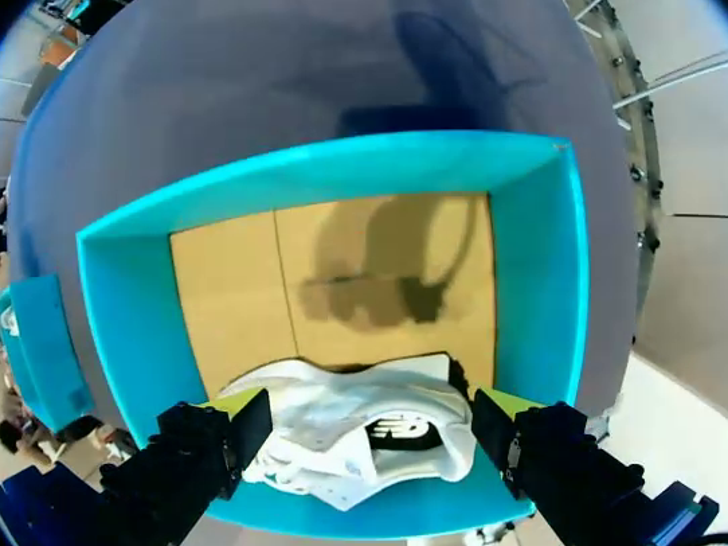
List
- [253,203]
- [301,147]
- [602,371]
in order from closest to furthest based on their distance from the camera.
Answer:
[301,147]
[253,203]
[602,371]

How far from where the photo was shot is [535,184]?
0.163 metres

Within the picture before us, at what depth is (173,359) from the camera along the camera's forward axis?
0.862 feet

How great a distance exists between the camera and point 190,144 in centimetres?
27.2

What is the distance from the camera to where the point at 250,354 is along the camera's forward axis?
29.3cm

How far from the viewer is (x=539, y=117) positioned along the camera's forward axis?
241 mm

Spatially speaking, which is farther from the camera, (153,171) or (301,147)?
(153,171)

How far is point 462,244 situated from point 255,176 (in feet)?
0.647

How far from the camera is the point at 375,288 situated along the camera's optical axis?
274 millimetres

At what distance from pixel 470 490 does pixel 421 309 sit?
191mm

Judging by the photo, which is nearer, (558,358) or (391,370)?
(558,358)

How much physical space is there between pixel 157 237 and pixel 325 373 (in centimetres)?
24.5

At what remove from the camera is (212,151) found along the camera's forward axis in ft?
0.890

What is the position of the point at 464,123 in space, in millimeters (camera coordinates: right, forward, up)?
(101, 250, 155)

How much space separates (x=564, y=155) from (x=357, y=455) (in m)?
0.247

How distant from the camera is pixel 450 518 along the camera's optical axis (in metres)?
0.171

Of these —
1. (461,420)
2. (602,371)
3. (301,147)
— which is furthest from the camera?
(602,371)

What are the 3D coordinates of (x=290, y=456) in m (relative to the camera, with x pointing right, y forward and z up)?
(-0.066, 0.206, -0.160)

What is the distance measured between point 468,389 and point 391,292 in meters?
0.140

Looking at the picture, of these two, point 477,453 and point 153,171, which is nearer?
point 477,453

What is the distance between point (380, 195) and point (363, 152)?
13.3 centimetres

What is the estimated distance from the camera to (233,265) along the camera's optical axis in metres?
0.282

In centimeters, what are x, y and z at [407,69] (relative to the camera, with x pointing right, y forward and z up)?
(4.4, 24.6, 22.0)
